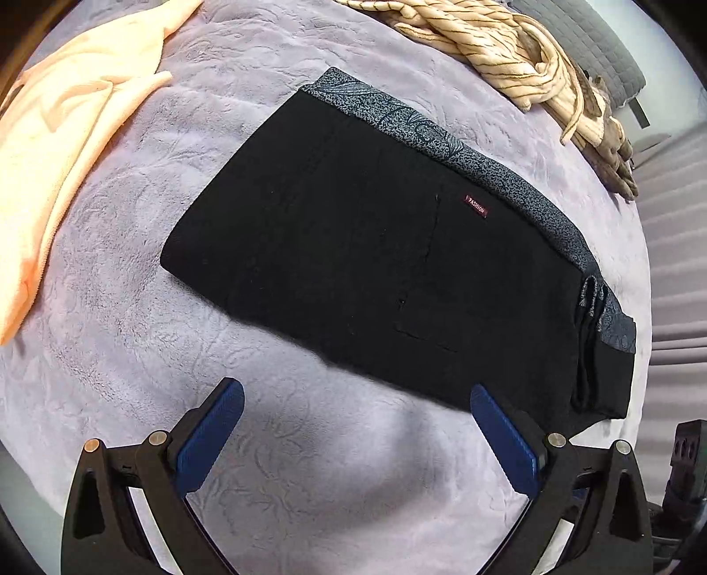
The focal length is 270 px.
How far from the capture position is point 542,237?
20.8cm

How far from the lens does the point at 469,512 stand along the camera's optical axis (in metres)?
0.13

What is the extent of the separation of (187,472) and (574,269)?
0.33 metres

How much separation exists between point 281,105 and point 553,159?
0.40 m

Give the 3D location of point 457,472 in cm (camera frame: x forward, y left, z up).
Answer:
(13.9, -6.4, -10.9)

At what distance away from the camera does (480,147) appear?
9.69 inches

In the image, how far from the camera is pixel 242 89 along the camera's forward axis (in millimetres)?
152

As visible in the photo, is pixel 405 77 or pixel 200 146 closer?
pixel 200 146

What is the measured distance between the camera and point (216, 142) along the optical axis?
0.14 m

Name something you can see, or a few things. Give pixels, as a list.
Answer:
- plush lilac embossed blanket (133, 248)
- crumpled peach-orange towel (66, 146)

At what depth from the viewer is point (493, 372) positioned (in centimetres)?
16.2

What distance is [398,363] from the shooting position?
5.75 inches

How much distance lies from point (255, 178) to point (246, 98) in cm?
8.1

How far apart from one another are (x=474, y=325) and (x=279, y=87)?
23.0 cm

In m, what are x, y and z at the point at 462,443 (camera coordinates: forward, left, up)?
(0.144, -0.067, -0.090)

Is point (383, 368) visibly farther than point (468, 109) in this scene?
No

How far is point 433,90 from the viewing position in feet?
0.79

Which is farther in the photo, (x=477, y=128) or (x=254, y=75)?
(x=477, y=128)
